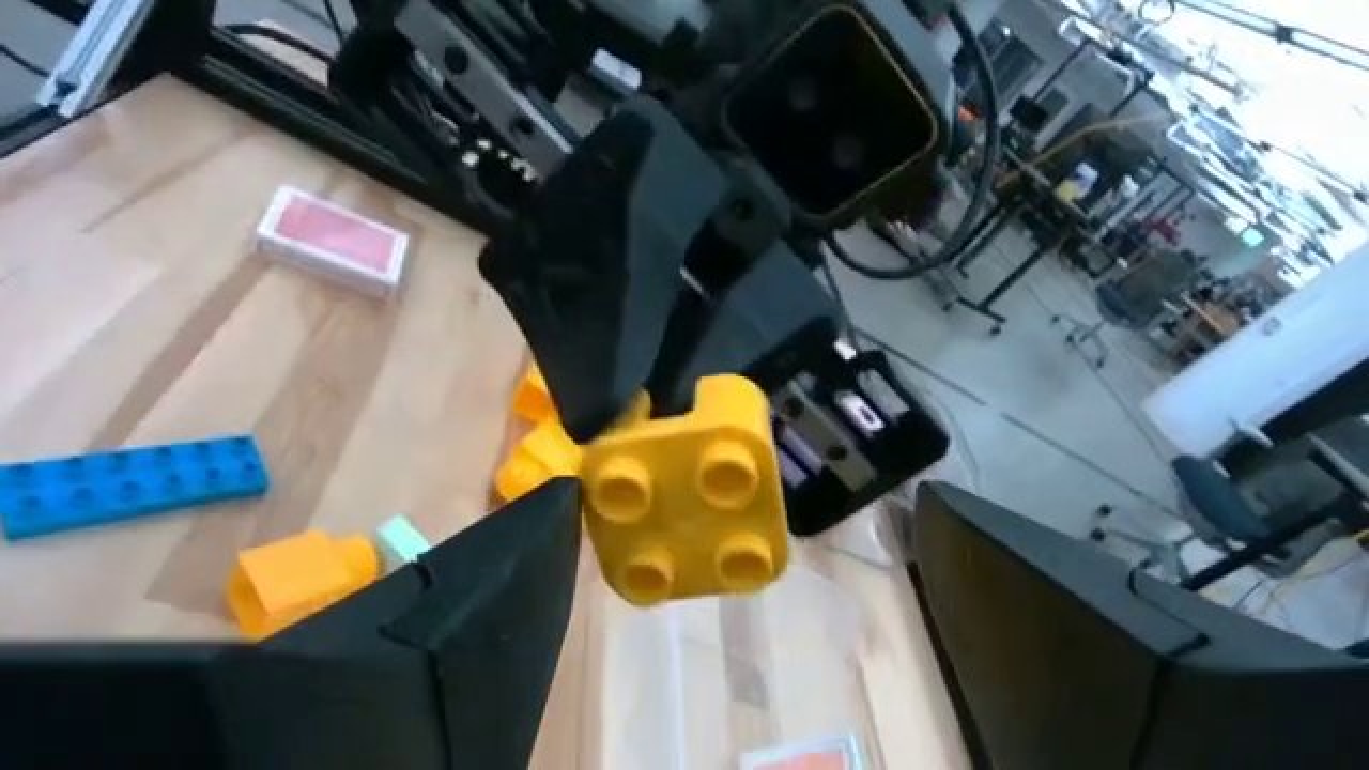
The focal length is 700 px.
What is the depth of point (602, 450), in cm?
11.0
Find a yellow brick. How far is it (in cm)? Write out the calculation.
Location: (683, 482)
Opposite edges: (671, 418), (697, 598)
Apparent size = √((697 - 671)² + (598 - 418)²) = 182 px
Physical size ≈ 3.1 cm
Distance from the camera = focal length · physical size / apparent size = 700 · 3.1 / 182 = 11.9 cm
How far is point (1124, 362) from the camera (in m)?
5.082
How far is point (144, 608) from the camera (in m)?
0.292
